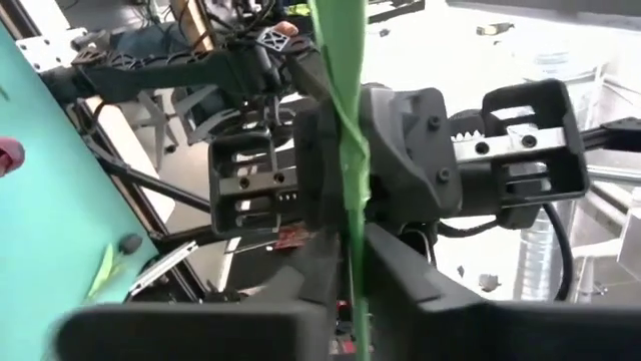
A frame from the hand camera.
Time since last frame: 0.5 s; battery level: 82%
<question>how much deeper in the frame is pixel [509, 69] than pixel [26, 271]
Give it in mm. Reply in plain English.</question>
<answer>2666 millimetres.</answer>
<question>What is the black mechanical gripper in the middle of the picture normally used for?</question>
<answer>It is normally used for grasping and holding objects.</answer>
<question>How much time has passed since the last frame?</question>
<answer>0.5 s have passed since the last frame.</answer>
<question>Camera-to-pixel [453, 210] range? Give it in mm. Reply in plain English.</question>
<answer>I'd estimate 132 millimetres.</answer>
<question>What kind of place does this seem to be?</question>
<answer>It looks like a cluttered indoor workspace or lab with robot equipment.</answer>
<question>Depth estimate for pixel [141, 253], please. Give it in mm. Reply in plain English.</question>
<answer>Its depth is about 688 millimetres.</answer>
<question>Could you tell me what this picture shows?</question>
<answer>A long green strip runs down the middle of the view in front of a black robotic gripper, with a teal surface on the left and a cluttered, bright room behind.</answer>
